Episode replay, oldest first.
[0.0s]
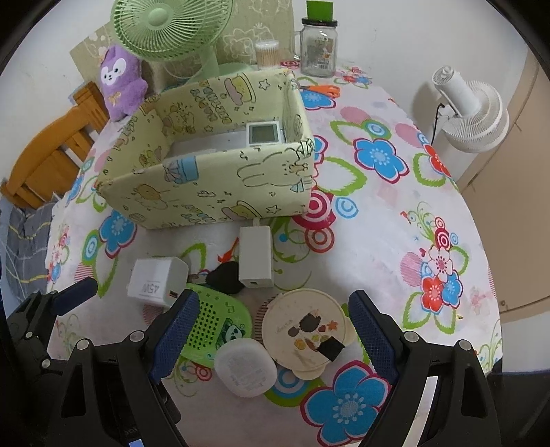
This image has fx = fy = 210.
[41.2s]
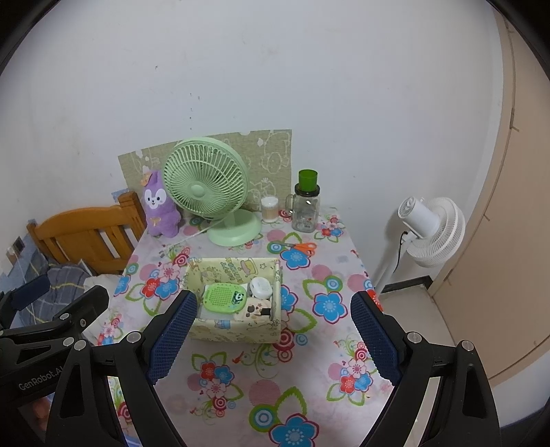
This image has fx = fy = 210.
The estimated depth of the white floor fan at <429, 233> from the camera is 63 cm.
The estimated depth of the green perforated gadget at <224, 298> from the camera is 42 cm.
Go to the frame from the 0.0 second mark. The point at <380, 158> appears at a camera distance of 25 cm.
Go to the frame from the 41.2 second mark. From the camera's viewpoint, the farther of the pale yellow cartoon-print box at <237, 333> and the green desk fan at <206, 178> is the green desk fan.
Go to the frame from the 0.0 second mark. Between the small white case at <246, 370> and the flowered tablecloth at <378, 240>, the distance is 18 cm.
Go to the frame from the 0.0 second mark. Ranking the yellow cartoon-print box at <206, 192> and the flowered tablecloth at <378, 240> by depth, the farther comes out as the flowered tablecloth.
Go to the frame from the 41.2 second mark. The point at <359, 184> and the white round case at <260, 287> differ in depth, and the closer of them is the white round case at <260, 287>.
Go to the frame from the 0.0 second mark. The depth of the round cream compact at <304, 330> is 17 cm.
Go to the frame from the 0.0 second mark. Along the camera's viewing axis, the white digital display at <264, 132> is 24 cm out.
